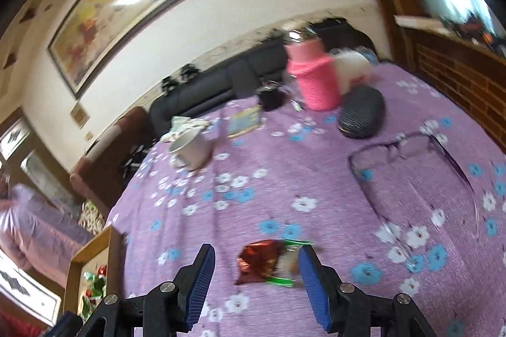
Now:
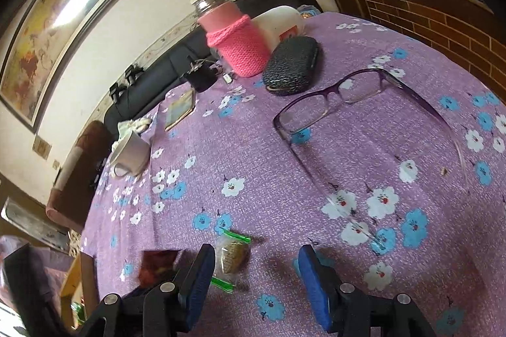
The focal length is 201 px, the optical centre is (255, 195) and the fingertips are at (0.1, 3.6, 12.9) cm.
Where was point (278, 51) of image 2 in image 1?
[352, 97]
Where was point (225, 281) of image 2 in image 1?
[286, 279]
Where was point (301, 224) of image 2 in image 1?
[359, 242]
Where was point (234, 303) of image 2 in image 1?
[292, 298]
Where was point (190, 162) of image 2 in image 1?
[260, 173]
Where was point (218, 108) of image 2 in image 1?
[288, 132]
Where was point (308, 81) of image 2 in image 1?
[373, 130]
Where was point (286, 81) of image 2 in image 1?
[358, 127]
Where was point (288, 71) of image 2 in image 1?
[360, 118]
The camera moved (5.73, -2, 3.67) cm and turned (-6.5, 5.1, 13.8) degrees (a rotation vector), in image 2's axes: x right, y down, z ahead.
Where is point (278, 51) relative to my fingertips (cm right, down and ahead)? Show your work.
Same point in image 1: (352, 97)
Lens distortion: too large to triangulate
Depth by eye ≈ 23.5 cm
Right of the camera ≈ 3.3 cm
Down from the camera ≈ -20.9 cm
Offset = (right, down, depth) - fingertips = (3.3, -20.9, 23.5) - (0.1, 3.6, 12.9) = (3.2, -24.5, 10.6) cm
Would the fingertips close on that exact spot? no
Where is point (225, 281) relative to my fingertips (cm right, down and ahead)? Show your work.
Same point in image 1: (286, 279)
Lens distortion: too large to triangulate
Depth by eye ≈ 15.9 cm
Right of the camera ≈ -2.6 cm
Down from the camera ≈ 7.4 cm
Offset = (right, down, depth) - fingertips = (-2.6, 7.4, 15.9) - (0.1, 3.6, 12.9) = (-2.7, 3.8, 3.0) cm
Would the fingertips close on that exact spot? no
